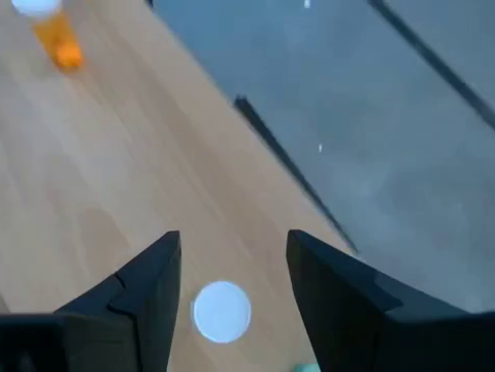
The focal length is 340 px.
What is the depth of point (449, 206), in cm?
130.6
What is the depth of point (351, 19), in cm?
151.8
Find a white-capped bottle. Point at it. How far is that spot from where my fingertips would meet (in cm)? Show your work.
Where the fingertips would meet: pixel (240, 243), depth: about 10.9 cm
White-capped bottle: pixel (222, 309), depth: about 14.9 cm
Ahead = object depth - fingertip depth = 14.9 - 10.9 = 4.0 cm
Right of the fingertips: about -0.4 cm
Down from the fingertips: about 3.7 cm
Distance = sqrt(ahead^2 + right^2 + down^2) = sqrt(4.0^2 + (-0.4)^2 + 3.7^2) = 5.5 cm
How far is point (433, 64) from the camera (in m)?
1.48
